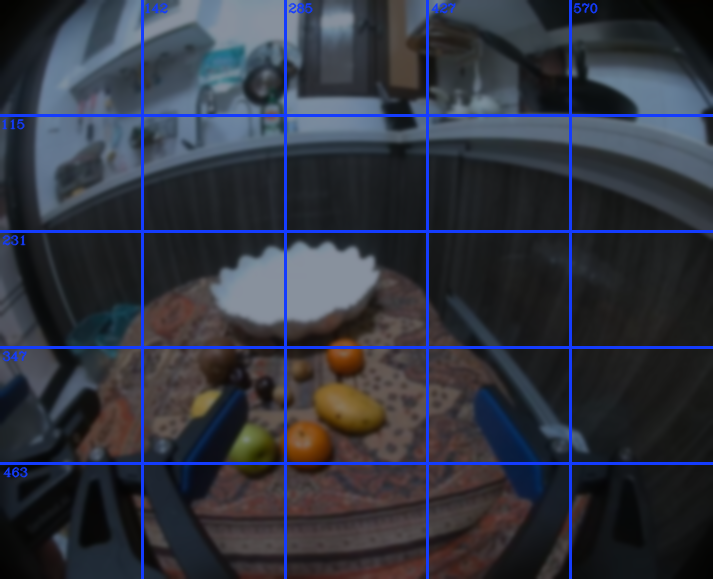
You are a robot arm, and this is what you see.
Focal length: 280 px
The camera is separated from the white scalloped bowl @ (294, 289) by 20.6 inches.
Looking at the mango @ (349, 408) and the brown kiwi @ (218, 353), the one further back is the brown kiwi.
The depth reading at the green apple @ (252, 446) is 8.2 inches.
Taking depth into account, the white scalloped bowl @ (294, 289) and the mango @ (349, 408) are 12.6 inches apart.
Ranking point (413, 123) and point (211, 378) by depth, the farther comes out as point (413, 123).
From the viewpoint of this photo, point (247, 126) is 41.5 inches away.
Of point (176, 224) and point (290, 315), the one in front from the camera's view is point (290, 315).
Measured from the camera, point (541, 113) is 16.7 inches away.
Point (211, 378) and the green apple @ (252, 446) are 5.5 inches apart.
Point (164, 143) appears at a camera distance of 39.7 inches.
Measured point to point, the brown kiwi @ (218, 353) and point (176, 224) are 30.0 inches apart.
